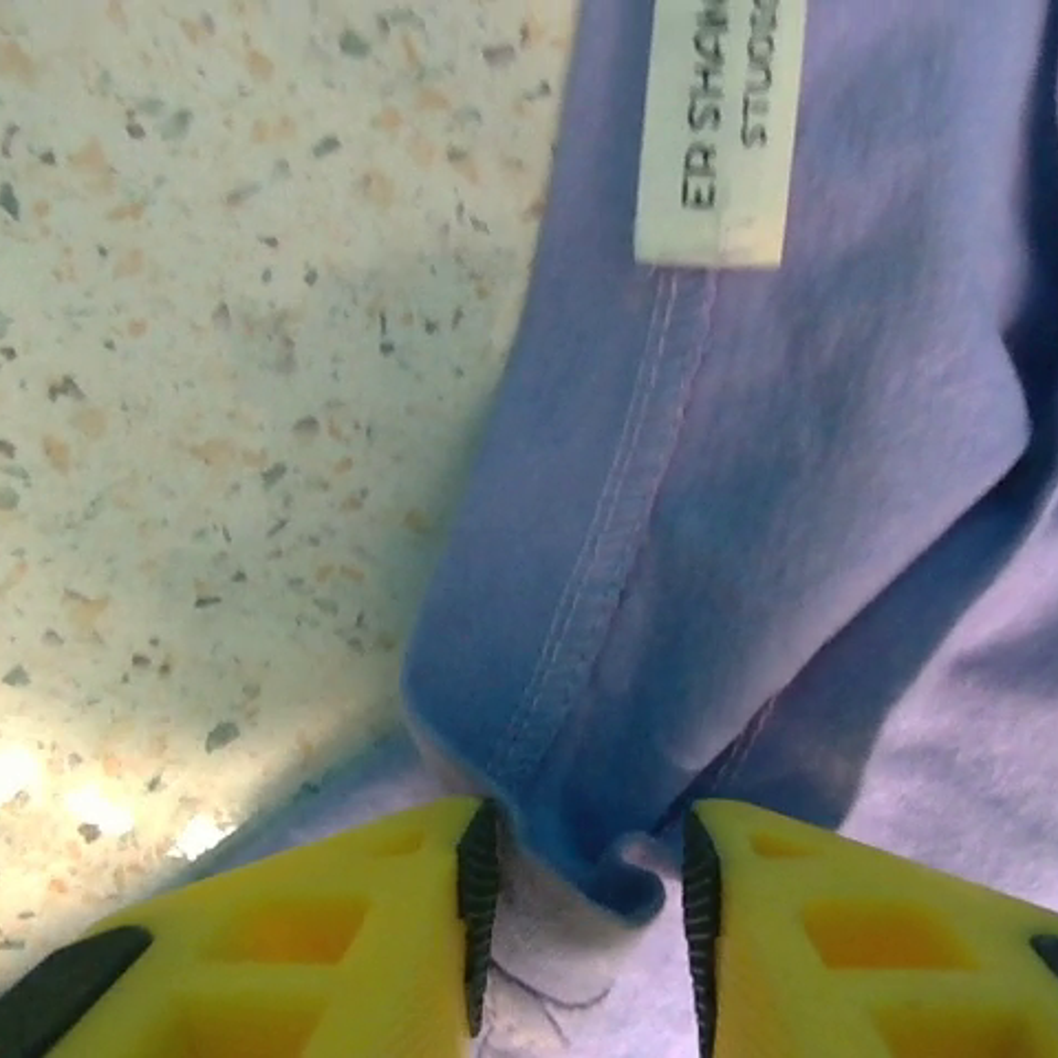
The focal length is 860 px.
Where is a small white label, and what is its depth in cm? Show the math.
Position in the image: (724, 65)
Opposite edges: (643, 124), (795, 138)
Span in pixels = sqrt((795 - 643)**2 + (138 - 124)**2) = 153 px
True span ~ 1.8 cm
Depth = focal length * true span / span in pixels = 860 * 1.8 / 153 = 10.1 cm
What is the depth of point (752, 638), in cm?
10.2
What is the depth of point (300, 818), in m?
0.107
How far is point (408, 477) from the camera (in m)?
0.103
